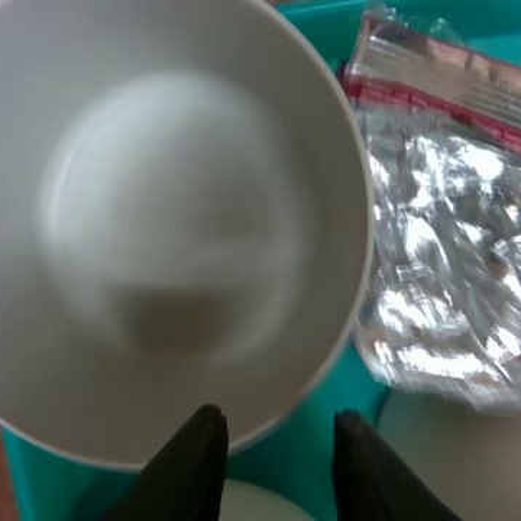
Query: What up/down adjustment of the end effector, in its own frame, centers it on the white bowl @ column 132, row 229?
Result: 13 mm up
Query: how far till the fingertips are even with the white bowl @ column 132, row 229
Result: 76 mm
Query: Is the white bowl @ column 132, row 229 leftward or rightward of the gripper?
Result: left
